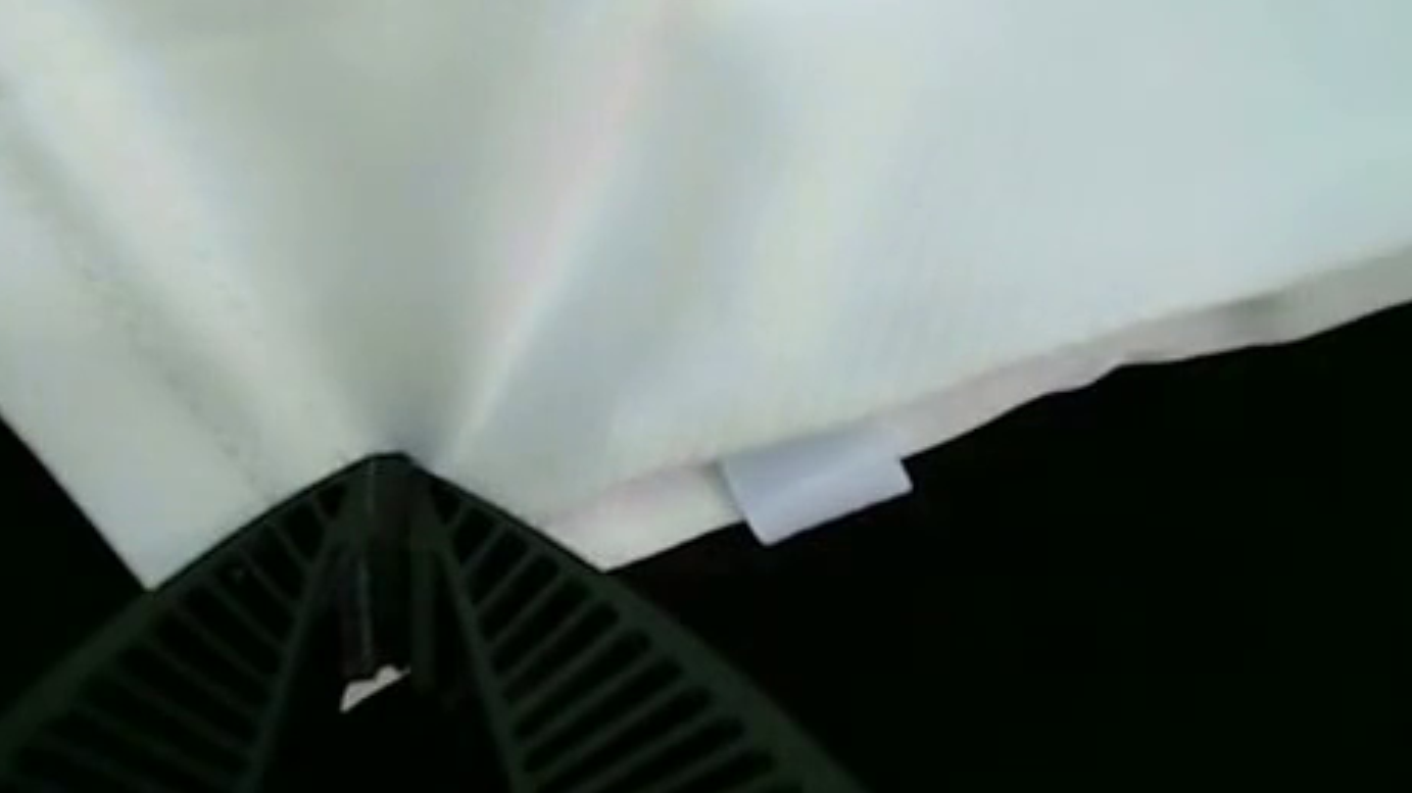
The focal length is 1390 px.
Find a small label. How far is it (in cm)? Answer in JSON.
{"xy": [819, 485], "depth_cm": 15.9}
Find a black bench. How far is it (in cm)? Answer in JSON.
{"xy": [1294, 610], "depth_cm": 16.6}
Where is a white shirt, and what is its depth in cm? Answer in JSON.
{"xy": [589, 26], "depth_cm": 14.2}
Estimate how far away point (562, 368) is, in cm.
15.1
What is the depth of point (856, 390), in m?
0.152
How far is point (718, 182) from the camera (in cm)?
14.8
